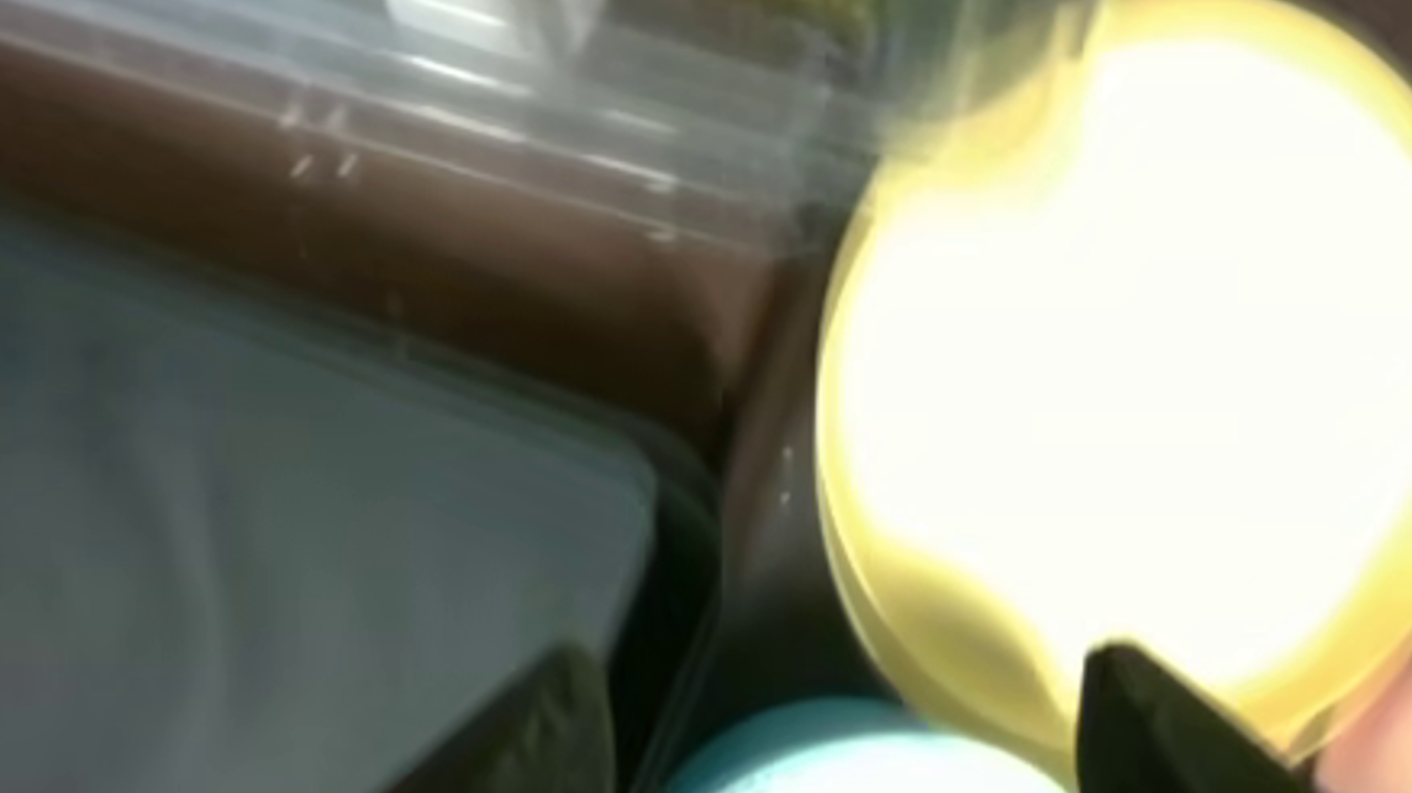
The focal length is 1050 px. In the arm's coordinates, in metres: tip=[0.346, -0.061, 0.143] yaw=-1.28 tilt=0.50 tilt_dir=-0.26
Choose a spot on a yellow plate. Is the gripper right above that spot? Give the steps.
Yellow plate: at (1165, 365)
Spot straight below the gripper: (646, 449)
Gap right in the image: about 0.129 m
Gap up in the image: about 0.018 m
Image right, in the arm's axes = (cos(yaw), sin(yaw)) = (cos(-1.28), sin(-1.28)) = (0.287, -0.958)
Image up, in the arm's axes = (-sin(yaw), cos(yaw)) = (0.958, 0.287)
Move = gap right * image right + gap up * image up = 0.129 * (0.287, -0.958) + 0.018 * (0.958, 0.287) = (0.054, -0.118) m
Target = tip + move = (0.346, -0.061) + (0.054, -0.118) = (0.400, -0.179) m
Distance to move = sqrt(0.054^2 + (-0.118)^2) = 0.130 m
Lined up (within 0.02 m)? 0.130 >= 0.02, so no
